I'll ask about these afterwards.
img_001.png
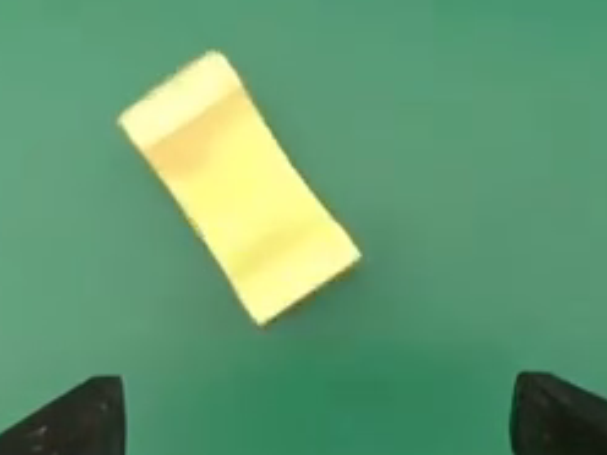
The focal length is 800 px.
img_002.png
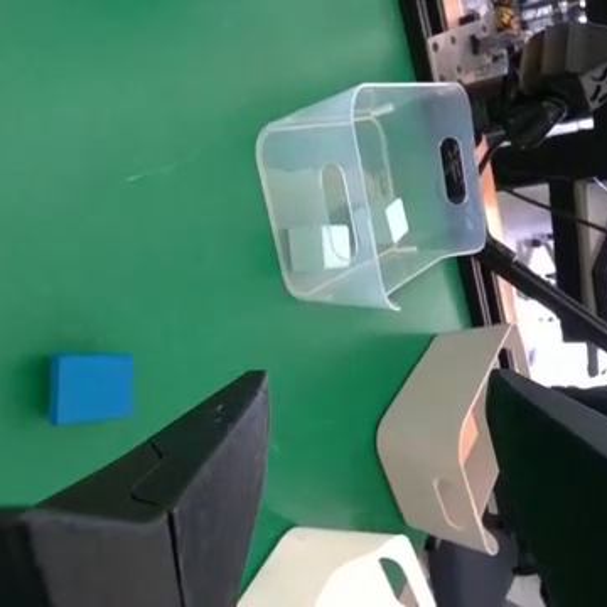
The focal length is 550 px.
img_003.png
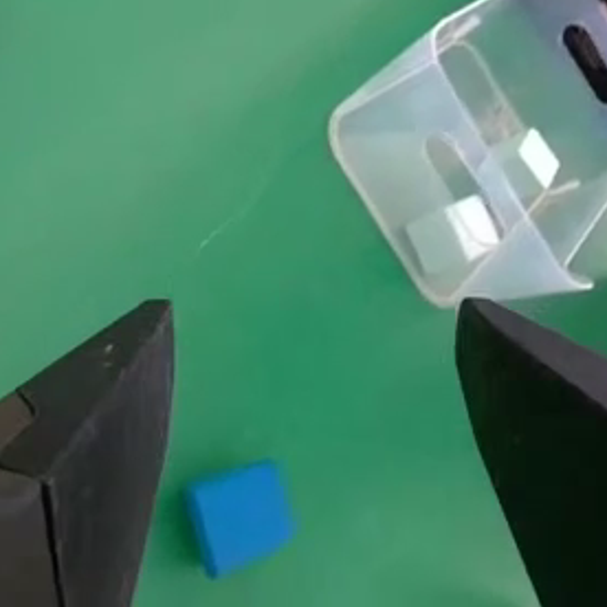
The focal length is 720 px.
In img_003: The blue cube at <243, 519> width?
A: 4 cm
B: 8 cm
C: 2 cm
A
